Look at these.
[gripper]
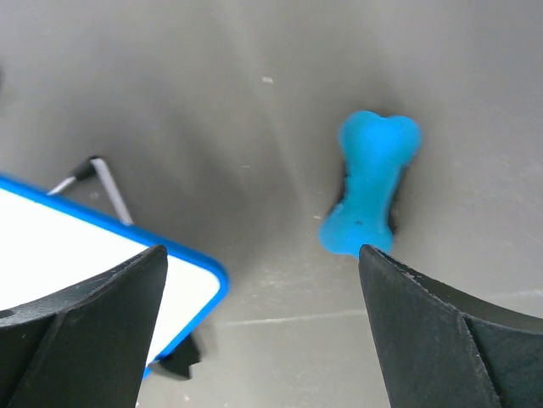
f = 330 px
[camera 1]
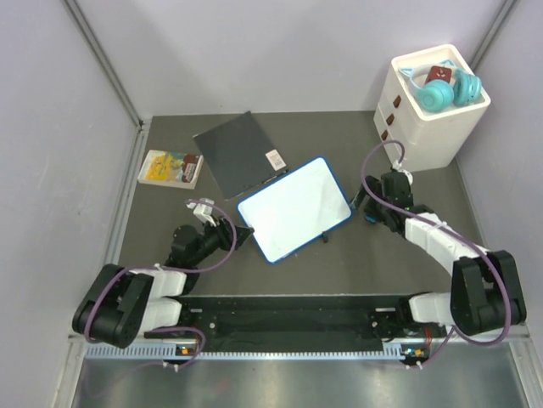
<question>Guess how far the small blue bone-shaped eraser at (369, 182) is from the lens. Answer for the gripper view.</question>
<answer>Around 159 mm.</answer>
